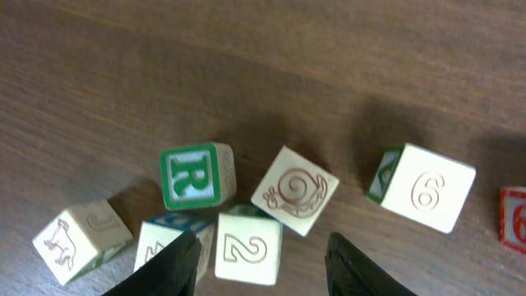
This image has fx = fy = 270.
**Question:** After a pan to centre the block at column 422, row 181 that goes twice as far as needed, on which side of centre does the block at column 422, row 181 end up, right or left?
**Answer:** Left.

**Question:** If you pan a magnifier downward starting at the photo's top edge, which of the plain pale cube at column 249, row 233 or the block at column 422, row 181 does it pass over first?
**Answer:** The block.

